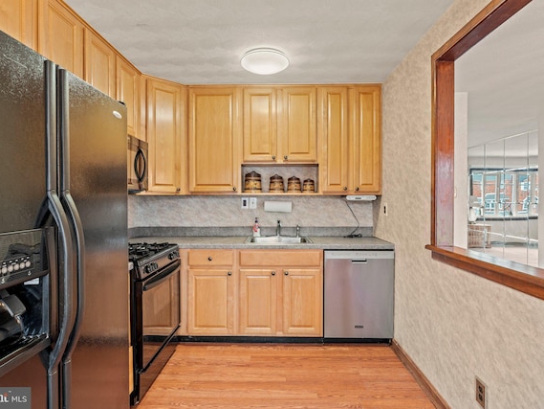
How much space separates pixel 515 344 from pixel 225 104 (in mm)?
2708

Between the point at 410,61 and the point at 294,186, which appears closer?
the point at 410,61

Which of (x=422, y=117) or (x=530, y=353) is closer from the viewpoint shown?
(x=530, y=353)

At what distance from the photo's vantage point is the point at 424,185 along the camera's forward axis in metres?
2.15

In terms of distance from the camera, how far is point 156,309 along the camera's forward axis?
2.19 metres

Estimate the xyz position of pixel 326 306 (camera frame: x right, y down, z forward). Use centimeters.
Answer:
(47, 87, 273)

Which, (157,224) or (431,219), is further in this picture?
(157,224)

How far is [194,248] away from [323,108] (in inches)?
68.8

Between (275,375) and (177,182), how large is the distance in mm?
1843

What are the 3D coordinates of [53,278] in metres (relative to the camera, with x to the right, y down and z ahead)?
(-0.64, 0.22, 0.93)

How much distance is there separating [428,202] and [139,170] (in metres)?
2.08

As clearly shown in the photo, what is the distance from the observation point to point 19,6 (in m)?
1.43

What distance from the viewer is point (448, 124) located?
6.42ft

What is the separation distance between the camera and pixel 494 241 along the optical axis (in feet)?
18.7

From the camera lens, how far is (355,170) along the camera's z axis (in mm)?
3017

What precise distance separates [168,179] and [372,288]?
206 centimetres

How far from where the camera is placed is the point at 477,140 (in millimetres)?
5496

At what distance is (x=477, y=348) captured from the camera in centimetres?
157

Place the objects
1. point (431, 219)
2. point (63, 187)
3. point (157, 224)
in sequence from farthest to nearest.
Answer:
point (157, 224) > point (431, 219) > point (63, 187)

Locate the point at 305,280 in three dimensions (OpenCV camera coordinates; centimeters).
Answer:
(29, 65, 274)

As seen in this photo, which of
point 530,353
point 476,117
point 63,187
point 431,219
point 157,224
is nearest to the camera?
point 63,187

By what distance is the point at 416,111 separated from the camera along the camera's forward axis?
2254 millimetres

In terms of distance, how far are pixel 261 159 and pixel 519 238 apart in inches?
183
